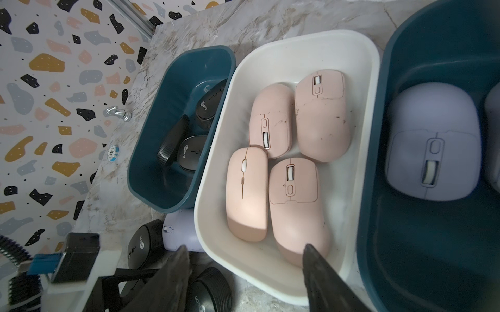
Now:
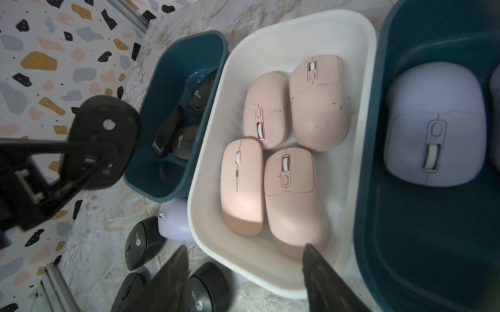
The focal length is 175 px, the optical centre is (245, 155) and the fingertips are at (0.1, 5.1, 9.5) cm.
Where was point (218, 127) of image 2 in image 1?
[225, 135]
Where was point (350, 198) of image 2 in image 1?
[353, 209]
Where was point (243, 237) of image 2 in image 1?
[247, 243]
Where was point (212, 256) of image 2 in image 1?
[216, 260]
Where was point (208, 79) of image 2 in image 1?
[215, 91]
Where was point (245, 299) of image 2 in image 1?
[247, 304]
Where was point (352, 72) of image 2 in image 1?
[355, 87]
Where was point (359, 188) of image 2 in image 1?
[362, 201]
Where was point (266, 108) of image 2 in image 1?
[272, 119]
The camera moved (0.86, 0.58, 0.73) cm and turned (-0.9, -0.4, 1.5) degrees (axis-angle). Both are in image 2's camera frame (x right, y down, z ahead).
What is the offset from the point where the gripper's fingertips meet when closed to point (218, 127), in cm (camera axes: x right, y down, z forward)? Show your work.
In image 1: (225, 135)
Lens distortion: small
Without the rotation = (225, 135) rotated by (0.9, 0.4, -1.5) degrees = (226, 133)
Disparity in x = 226 - 218 = 8 px, too small to triangulate
Depth by eye ≈ 22.2 cm
Right of the camera ≈ -3.5 cm
Down from the camera ≈ -3.4 cm
Offset = (right, down, depth) - fingertips = (-3.5, -3.4, 22.2) - (0.1, 5.1, 9.5) = (-3.6, -8.5, 12.7) cm
Between the fingers? no
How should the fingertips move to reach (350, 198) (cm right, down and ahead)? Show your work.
In image 1: (353, 209)
Lens distortion: small
Without the rotation = (353, 209) rotated by (0.9, 0.4, -1.5) degrees = (356, 203)
Disparity in x = 356 - 350 = 6 px, too small to triangulate
Depth by eye ≈ 12.4 cm
Right of the camera ≈ 7.4 cm
Down from the camera ≈ 2.9 cm
Offset = (right, down, depth) - fingertips = (7.4, 2.9, 12.4) - (0.1, 5.1, 9.5) = (7.3, -2.2, 2.9) cm
Between the fingers? no
